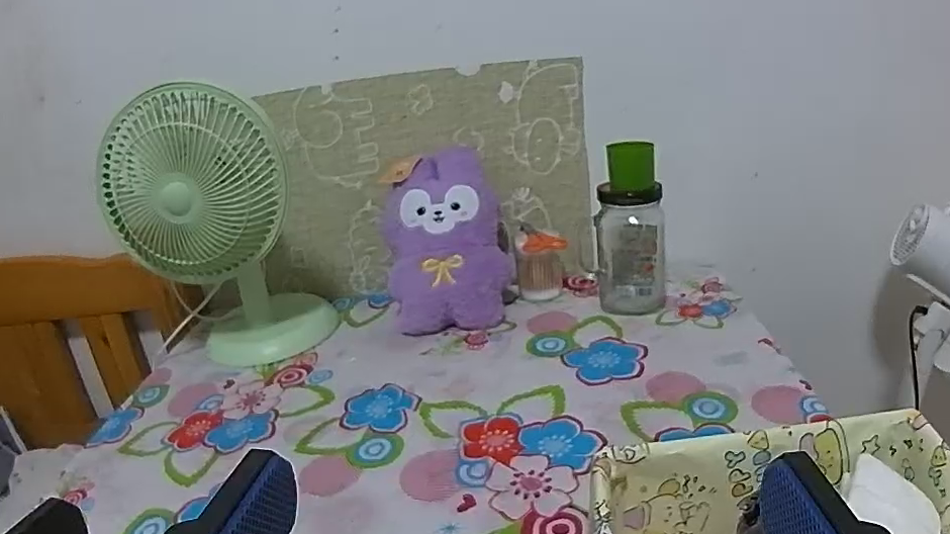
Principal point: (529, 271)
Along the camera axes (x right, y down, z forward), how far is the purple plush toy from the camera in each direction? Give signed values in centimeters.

(-9.1, -4.9, 68.5)

